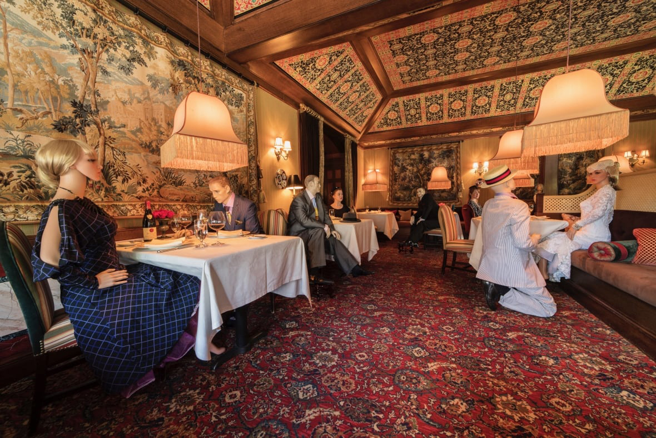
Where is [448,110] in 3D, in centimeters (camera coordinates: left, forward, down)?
(-391, 789, -351)

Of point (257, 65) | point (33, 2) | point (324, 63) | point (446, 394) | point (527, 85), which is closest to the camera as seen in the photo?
point (446, 394)

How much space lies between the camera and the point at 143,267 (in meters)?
1.66

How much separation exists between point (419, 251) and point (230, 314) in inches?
184

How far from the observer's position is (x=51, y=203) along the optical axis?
130 cm

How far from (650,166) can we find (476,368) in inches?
389

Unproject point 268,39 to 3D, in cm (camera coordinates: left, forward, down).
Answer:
(81, 331, -243)

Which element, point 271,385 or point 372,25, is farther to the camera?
point 372,25

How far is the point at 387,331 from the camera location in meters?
2.17

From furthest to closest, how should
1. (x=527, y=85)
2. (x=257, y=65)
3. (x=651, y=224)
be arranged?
(x=527, y=85) → (x=257, y=65) → (x=651, y=224)

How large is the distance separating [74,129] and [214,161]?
133 centimetres

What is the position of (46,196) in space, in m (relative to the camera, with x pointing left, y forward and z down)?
(2.32, 2.01, -0.18)

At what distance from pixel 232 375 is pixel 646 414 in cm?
235

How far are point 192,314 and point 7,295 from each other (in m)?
1.40

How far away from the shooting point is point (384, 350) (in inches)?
74.6

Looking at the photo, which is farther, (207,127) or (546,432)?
(207,127)

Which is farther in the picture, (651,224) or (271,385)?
(651,224)

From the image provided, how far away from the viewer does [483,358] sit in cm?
178

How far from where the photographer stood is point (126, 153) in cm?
252

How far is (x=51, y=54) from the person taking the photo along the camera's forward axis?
2.02 m

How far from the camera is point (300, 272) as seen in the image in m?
2.20

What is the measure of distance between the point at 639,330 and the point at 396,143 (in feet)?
27.3

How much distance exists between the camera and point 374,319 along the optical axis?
241cm
